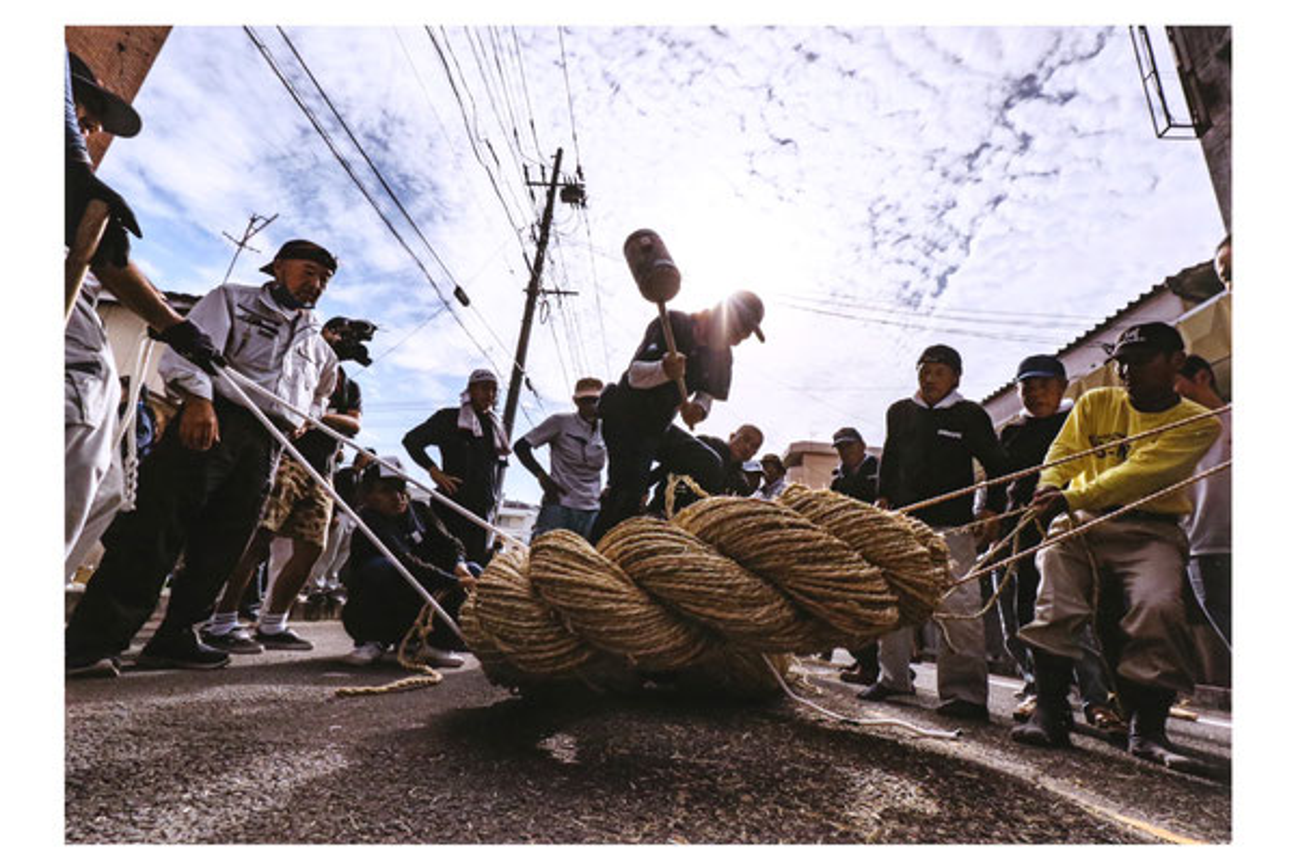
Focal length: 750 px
Please tell me the depth of the black cap at pixel x=102, y=100 as seen from the camera.
=> 1.57 meters
Point x=914, y=575 or the boot at pixel x=1048, y=703, farther from camera?
=> the boot at pixel x=1048, y=703
distance from the black cap at pixel x=102, y=100 to point x=914, y=575?
=> 1.92 meters
Please identify which of the black shoe at pixel x=180, y=653 and point x=1124, y=556 is nearest the camera.
=> point x=1124, y=556
Is the work glove at pixel x=117, y=214 farther from the camera than point x=1143, y=627?
=> no
